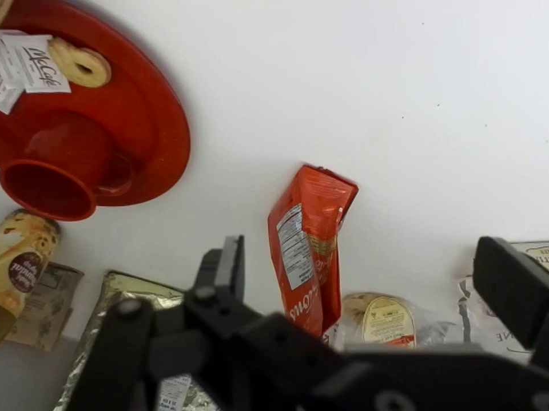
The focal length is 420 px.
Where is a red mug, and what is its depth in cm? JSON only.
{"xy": [70, 170], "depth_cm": 39.0}
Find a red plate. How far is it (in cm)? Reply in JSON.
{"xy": [134, 106], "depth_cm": 42.0}
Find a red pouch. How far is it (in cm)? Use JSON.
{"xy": [312, 206], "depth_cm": 43.2}
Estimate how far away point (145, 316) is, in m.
0.104
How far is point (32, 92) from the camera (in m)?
0.419
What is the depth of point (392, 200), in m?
0.490
